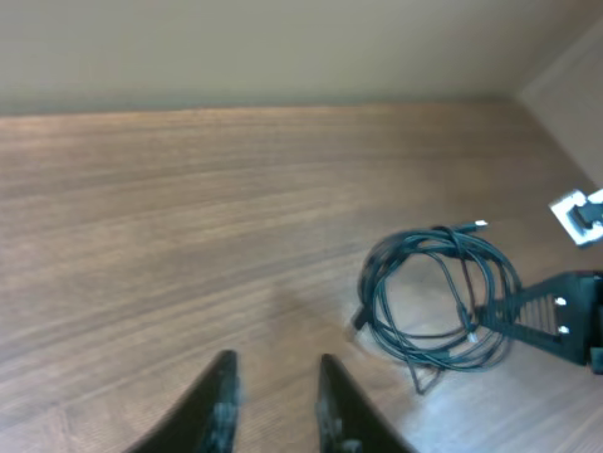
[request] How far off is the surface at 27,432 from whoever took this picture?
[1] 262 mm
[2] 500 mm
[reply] [1] 262 mm
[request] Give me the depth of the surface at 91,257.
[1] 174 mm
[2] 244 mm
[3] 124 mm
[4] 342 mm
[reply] [4] 342 mm
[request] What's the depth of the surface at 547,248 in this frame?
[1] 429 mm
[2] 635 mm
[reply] [2] 635 mm
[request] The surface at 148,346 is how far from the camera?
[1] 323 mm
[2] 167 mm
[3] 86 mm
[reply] [1] 323 mm
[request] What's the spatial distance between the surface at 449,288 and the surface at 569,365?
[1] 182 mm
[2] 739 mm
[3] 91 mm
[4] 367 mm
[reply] [1] 182 mm
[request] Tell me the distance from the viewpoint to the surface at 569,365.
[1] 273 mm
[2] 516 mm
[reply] [2] 516 mm
